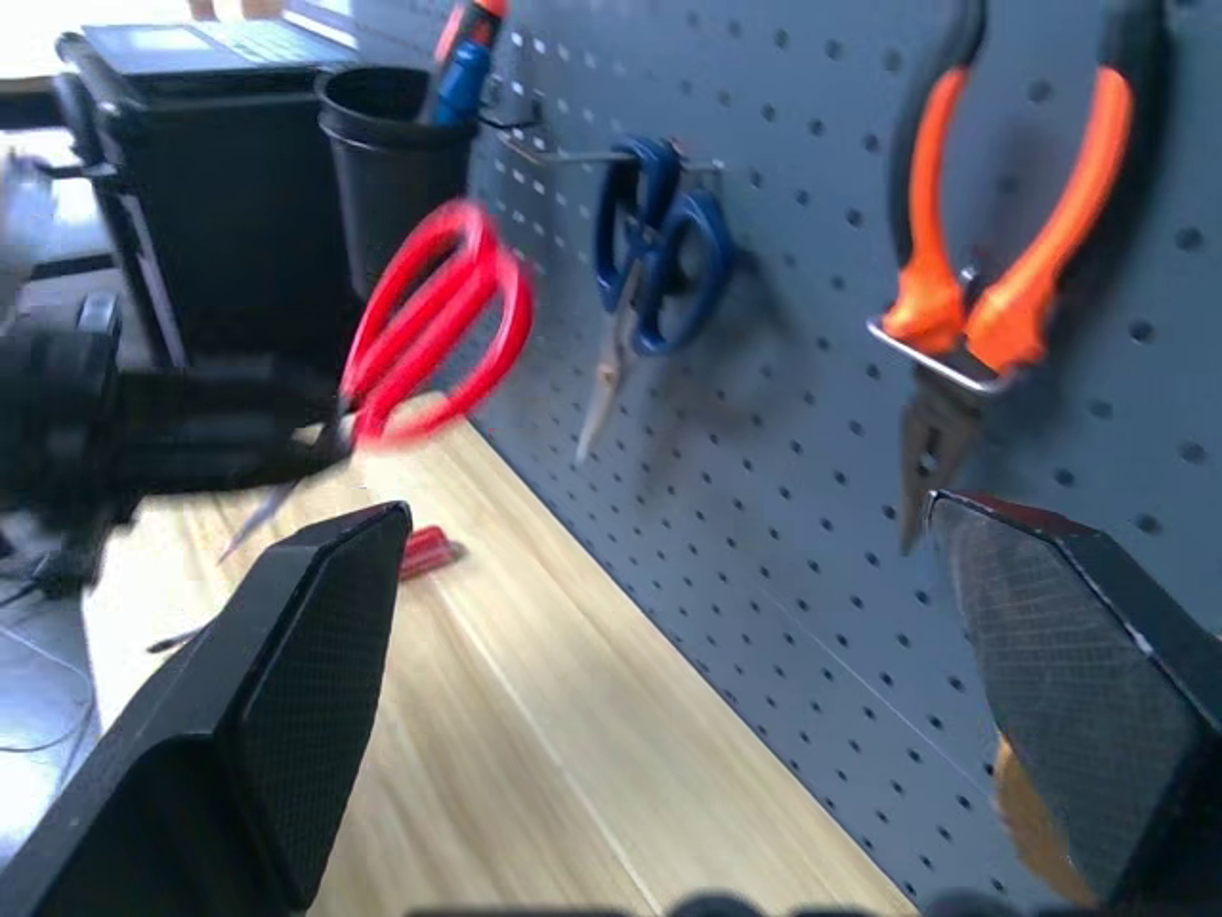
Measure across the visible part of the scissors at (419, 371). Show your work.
Actual span: about 8.5 cm
Opposite edges: (377, 447), (496, 233)
Span in pixels = sqrt((496 - 377)^2 + (447 - 233)^2) = 245 px
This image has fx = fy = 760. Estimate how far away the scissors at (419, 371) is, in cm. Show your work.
Distance = focal length * actual span / span in pixels = 760 * 8.5 / 245 = 26.4 cm
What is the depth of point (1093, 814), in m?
0.07
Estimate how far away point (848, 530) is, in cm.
29.8
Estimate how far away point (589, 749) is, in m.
0.39
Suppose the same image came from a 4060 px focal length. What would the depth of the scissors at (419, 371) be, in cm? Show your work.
Distance = focal length * actual span / span in pixels = 4060 * 8.5 / 245 = 140.9 cm
